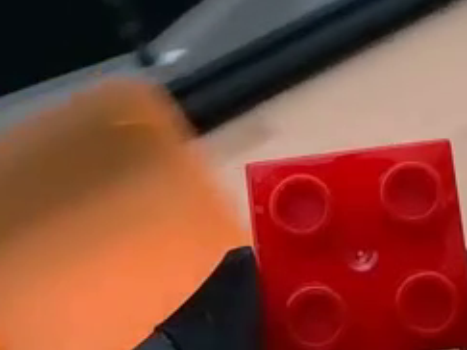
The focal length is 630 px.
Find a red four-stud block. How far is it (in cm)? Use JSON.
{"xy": [358, 249], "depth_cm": 9.1}
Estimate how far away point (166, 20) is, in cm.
149.0
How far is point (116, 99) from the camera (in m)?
0.206
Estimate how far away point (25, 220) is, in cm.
23.2
